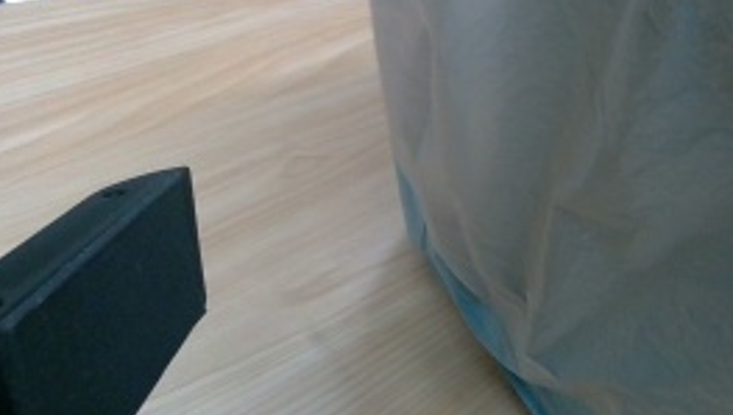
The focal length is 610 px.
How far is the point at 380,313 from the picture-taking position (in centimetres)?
21.4

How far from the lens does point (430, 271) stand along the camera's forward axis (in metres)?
0.226

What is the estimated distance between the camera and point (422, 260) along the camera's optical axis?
0.753 ft

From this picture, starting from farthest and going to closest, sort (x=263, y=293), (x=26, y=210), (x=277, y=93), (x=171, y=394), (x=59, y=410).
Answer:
(x=277, y=93) → (x=26, y=210) → (x=263, y=293) → (x=171, y=394) → (x=59, y=410)

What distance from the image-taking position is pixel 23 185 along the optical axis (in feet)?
0.811

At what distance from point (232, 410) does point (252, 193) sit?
90mm

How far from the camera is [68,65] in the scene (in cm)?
30.1

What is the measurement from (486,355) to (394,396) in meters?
0.034

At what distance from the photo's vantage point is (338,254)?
23.0 centimetres

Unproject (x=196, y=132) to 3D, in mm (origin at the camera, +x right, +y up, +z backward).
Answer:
(-73, 33, -273)

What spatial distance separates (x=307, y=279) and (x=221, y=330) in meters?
0.034

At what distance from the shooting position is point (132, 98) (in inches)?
11.29

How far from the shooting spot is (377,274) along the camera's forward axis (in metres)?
0.225

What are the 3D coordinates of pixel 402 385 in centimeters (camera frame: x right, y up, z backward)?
(1.2, -5.7, -19.6)

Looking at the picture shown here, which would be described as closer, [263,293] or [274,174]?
[263,293]

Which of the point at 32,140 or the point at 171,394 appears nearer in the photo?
the point at 171,394

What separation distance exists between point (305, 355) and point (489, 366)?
60 mm

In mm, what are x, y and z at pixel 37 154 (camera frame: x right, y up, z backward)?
(-132, 22, -259)

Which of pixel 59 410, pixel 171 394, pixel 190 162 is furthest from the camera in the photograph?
pixel 190 162

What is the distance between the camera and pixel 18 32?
0.317m

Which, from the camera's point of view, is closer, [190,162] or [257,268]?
[257,268]

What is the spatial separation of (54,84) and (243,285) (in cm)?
14.8
